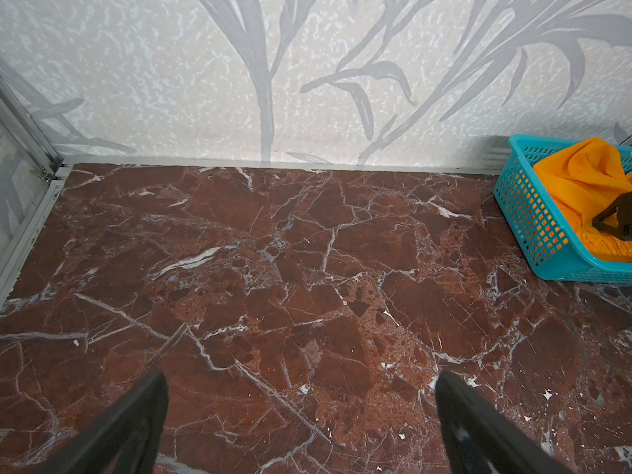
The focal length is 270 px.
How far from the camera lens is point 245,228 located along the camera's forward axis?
429mm

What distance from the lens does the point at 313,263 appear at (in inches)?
16.43

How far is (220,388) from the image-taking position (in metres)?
0.308

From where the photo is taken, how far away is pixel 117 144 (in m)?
0.469

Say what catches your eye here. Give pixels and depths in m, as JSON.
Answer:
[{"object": "teal plastic basket", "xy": [529, 221], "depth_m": 0.470}]

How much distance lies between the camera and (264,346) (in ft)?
1.120

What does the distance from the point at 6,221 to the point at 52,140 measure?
5.77 inches

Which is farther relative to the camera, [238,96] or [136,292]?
[238,96]

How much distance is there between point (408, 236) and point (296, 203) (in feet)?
0.677

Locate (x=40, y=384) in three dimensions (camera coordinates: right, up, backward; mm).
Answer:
(-306, -153, -280)

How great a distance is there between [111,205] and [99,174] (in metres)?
0.074

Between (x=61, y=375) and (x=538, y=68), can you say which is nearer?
(x=61, y=375)

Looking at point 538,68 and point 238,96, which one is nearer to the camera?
point 238,96

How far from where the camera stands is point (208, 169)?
0.482 meters

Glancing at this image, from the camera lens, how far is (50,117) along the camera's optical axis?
16.26 inches

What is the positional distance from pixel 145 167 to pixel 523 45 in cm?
66.0

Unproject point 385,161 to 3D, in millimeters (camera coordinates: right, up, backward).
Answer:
(151, 153, -588)

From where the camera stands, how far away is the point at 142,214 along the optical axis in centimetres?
41.1
